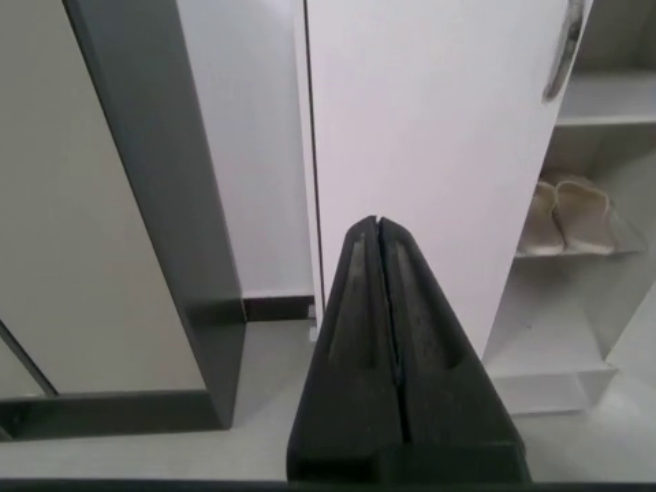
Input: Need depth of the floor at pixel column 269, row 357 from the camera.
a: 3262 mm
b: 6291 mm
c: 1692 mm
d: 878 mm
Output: d
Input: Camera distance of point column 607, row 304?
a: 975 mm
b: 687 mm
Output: b
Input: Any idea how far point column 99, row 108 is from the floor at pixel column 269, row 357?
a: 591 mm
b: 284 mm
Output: a
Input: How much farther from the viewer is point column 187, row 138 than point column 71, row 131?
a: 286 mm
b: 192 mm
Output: b
